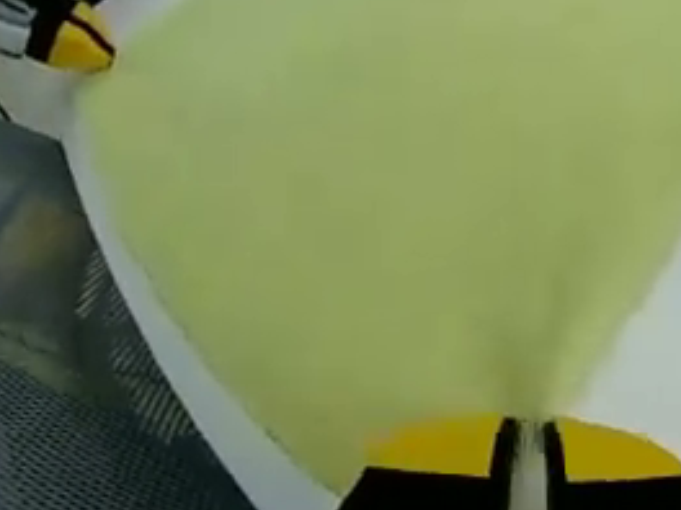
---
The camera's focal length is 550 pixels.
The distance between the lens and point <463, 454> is 9.4 centimetres.
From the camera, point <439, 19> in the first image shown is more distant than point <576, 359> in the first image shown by 8.6 centimetres.
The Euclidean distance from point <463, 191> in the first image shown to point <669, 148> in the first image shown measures 6.6 centimetres.
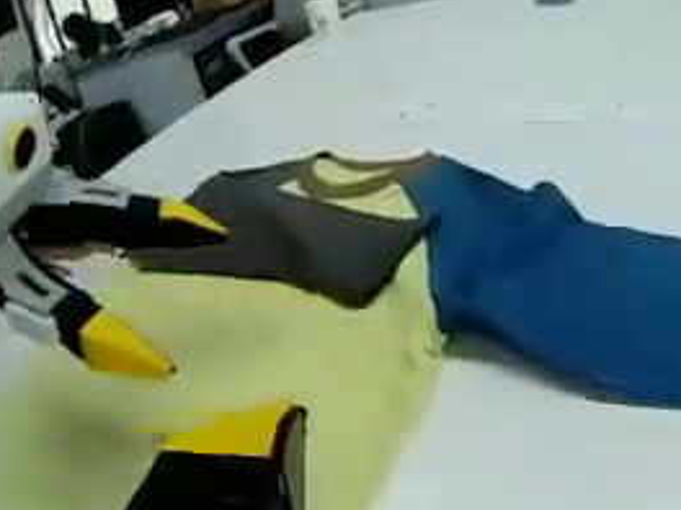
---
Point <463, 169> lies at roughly 43.0 centimetres from the camera.
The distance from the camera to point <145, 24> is 250.1 centimetres.
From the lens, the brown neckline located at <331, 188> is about 48.2 centimetres away.
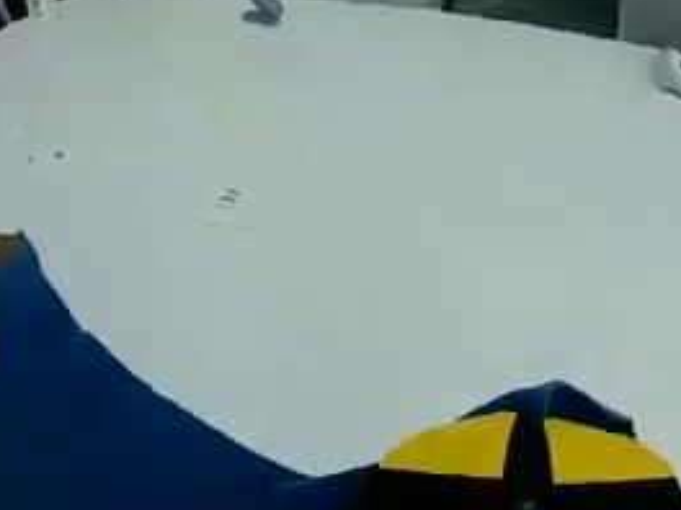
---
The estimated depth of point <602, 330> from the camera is 31.3 centimetres.
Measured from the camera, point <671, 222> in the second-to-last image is 29.8 centimetres away.
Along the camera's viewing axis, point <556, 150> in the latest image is 48.6 centimetres out.
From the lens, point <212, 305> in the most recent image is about 34.6 centimetres away.
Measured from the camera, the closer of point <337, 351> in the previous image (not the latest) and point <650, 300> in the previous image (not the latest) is point <650, 300> in the previous image (not the latest).
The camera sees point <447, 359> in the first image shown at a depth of 14.5 centimetres.
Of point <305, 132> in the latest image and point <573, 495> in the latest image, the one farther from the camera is point <305, 132> in the latest image.
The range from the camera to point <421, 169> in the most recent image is 46.2 centimetres.
